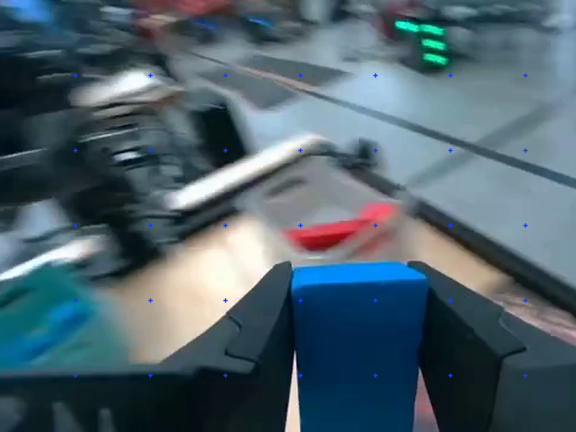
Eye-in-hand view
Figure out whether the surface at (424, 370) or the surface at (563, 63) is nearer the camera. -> The surface at (424, 370)
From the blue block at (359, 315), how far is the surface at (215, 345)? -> Approximately 3.4cm
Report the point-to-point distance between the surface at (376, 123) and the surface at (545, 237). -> Approximately 152.8cm
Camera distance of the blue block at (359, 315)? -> Approximately 8.3cm
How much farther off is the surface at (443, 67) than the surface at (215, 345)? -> Approximately 316.5cm
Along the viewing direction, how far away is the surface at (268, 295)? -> Approximately 8.2cm
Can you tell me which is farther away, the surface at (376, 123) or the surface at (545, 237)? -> The surface at (376, 123)
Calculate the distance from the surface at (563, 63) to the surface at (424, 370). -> Approximately 342.5cm
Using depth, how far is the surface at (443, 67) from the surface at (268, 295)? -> Approximately 365.8cm
